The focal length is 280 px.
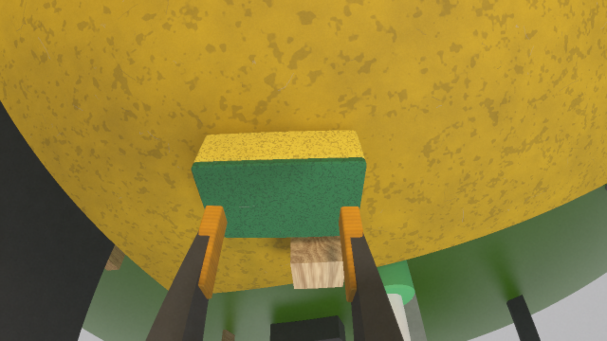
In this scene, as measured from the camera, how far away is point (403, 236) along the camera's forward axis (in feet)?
0.960

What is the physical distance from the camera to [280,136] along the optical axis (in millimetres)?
200

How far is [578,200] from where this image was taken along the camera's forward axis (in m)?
1.355

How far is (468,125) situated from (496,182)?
9.0cm

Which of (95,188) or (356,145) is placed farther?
(95,188)

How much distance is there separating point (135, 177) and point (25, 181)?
0.387 meters

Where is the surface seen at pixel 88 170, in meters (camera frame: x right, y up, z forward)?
(-0.213, 0.000, 0.226)

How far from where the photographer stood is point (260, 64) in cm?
17.6

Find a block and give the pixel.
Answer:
[317, 262]

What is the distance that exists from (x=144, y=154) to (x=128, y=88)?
0.203 feet

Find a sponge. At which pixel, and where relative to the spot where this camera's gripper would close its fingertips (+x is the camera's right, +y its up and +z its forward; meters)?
[281, 181], offset (-0.004, 0.015, 0.045)

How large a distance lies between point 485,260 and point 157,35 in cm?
219.5

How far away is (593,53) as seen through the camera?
0.150 metres

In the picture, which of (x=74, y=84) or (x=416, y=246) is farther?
(x=416, y=246)

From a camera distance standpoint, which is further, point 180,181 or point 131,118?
point 180,181

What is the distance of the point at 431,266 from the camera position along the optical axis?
1661mm

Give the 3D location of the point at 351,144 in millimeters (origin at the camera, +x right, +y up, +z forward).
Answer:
(33, 18, 191)

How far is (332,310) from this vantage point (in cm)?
200.7

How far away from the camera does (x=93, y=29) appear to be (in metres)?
0.147
